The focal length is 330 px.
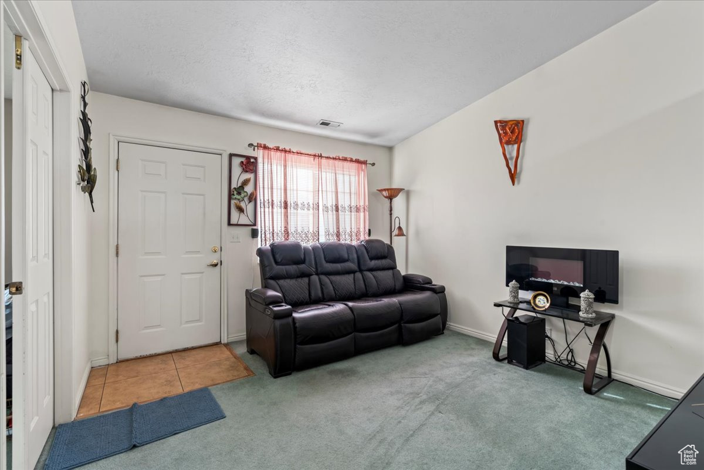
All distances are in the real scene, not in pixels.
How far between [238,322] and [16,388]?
2.29m

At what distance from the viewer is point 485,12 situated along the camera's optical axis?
226 centimetres

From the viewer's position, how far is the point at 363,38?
8.06ft

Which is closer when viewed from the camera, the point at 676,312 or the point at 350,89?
the point at 676,312

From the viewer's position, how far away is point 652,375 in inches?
96.2

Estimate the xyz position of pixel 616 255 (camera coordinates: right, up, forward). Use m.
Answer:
(2.05, -0.16, 2.53)

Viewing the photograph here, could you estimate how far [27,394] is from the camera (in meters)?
1.54

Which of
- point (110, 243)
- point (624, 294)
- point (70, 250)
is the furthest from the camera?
point (110, 243)

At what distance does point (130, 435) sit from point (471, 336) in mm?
3244

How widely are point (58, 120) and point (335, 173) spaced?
2.87 metres

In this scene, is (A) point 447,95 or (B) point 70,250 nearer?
(B) point 70,250

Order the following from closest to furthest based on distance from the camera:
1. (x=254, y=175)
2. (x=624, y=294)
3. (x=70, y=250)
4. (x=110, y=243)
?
(x=70, y=250) → (x=624, y=294) → (x=110, y=243) → (x=254, y=175)

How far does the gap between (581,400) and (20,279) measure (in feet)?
11.2

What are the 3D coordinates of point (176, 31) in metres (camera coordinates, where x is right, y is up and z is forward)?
(-1.24, 1.44, 2.31)

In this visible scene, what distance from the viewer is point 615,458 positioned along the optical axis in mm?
1736

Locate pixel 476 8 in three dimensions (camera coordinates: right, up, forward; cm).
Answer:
(84, 154, 222)

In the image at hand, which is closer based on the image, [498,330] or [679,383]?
[679,383]

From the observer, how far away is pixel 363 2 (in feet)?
6.93

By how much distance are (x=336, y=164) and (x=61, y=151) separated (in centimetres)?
292

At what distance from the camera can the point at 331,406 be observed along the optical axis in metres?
2.27

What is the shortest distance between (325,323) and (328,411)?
2.64 feet

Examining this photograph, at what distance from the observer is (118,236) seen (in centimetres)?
310

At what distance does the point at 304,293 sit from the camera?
3.47m
